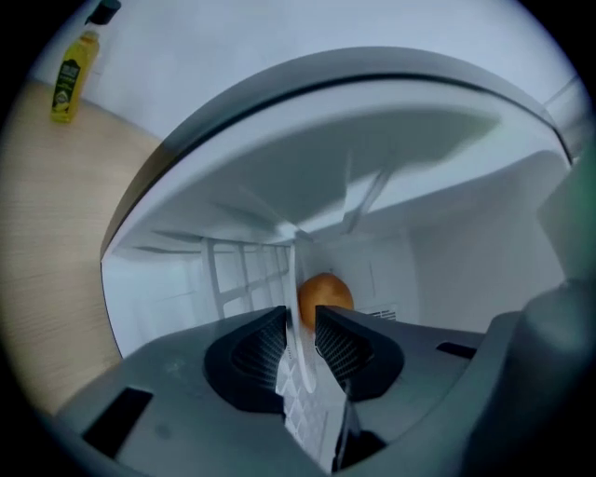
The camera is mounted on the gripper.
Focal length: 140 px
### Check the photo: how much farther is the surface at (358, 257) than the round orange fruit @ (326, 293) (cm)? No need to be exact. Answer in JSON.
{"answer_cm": 6}

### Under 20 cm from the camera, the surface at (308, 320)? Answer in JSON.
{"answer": true}

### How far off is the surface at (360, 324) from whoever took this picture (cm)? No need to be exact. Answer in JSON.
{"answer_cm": 6}

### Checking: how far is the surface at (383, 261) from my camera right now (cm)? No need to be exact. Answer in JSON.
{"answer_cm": 19}

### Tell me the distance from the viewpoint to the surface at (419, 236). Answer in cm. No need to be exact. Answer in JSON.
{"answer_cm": 17}

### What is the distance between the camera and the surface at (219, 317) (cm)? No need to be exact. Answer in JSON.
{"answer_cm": 7}

